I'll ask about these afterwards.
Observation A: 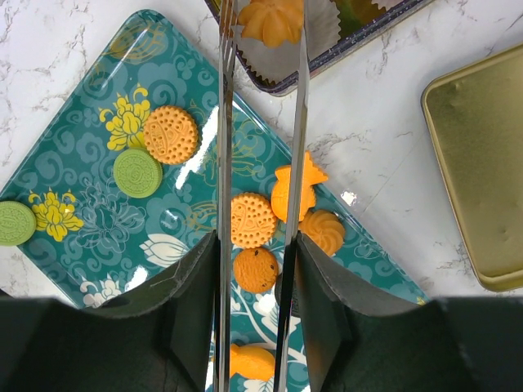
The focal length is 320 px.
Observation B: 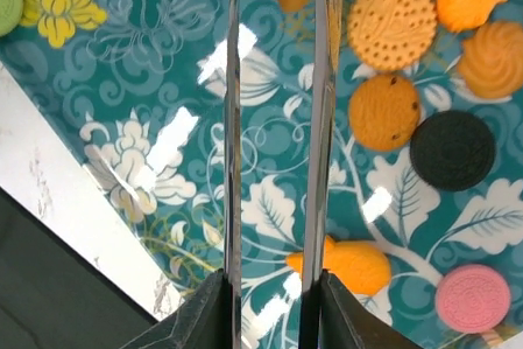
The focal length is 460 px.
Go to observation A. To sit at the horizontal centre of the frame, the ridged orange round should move right.
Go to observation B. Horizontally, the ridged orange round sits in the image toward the right.
